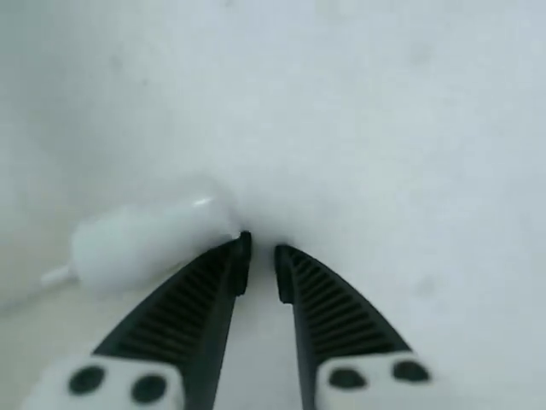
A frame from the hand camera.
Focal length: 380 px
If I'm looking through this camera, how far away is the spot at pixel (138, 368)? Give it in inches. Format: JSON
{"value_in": 2.9}
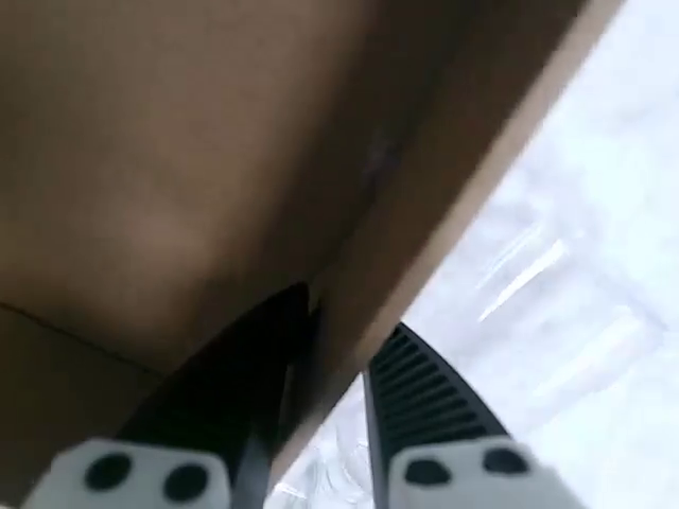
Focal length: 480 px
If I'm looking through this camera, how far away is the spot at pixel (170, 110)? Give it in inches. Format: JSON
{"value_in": 5.1}
